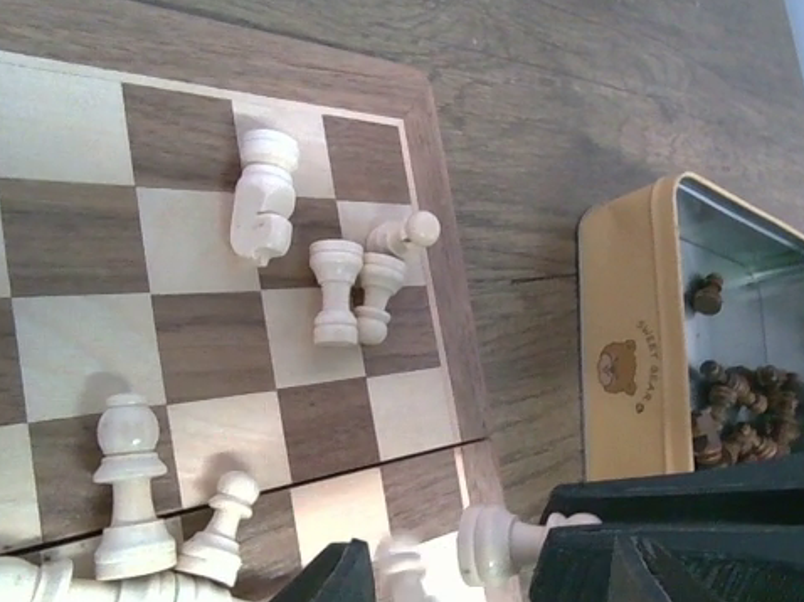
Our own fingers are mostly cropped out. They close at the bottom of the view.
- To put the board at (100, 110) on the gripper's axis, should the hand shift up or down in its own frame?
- Up
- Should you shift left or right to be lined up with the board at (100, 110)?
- Left
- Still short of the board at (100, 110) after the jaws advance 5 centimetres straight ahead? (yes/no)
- Yes
